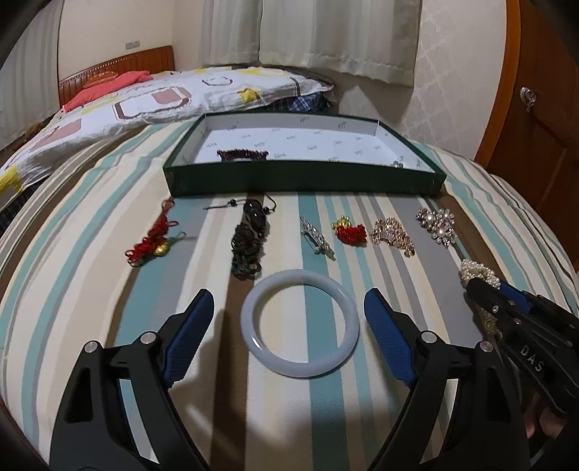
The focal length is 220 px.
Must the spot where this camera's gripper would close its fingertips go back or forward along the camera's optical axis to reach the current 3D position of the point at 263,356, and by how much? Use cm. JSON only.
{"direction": "back", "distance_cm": 2.5}

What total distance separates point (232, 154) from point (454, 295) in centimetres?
28.2

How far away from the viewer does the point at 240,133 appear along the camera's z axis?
1.109 ft

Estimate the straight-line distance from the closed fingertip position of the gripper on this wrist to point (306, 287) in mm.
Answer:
19

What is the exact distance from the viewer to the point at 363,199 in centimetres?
22.7

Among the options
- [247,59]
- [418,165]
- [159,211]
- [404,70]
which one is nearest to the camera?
[159,211]

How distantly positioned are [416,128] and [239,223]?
0.91 m

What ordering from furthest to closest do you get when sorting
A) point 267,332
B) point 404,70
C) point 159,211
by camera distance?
point 404,70 → point 159,211 → point 267,332

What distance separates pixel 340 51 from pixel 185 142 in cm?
89.8

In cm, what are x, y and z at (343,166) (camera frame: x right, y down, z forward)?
(5.2, -6.5, 20.7)

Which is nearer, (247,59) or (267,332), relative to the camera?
(267,332)

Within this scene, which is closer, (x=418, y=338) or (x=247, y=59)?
(x=418, y=338)

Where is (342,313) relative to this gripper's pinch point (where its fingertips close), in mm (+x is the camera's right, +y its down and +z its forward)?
(34, 16, 3)

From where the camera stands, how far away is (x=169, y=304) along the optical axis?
4.91 inches

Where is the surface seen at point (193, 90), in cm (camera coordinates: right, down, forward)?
(-33.6, -50.3, 61.1)

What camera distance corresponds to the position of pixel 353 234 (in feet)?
0.56

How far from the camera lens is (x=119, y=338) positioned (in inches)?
3.91

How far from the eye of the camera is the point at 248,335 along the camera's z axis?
0.11 metres

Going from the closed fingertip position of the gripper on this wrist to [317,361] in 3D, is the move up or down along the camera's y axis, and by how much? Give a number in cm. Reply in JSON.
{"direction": "down", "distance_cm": 3.4}

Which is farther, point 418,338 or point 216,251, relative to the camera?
point 216,251

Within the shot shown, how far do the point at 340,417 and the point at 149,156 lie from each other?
365mm

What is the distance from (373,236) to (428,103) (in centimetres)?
84.5

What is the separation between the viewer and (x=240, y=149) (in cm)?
26.5

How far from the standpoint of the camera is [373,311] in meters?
0.10

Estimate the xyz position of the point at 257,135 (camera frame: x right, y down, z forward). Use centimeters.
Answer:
(-5.1, -15.9, 33.3)

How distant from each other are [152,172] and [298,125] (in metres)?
0.26

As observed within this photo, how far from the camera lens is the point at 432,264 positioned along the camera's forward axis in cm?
16.7
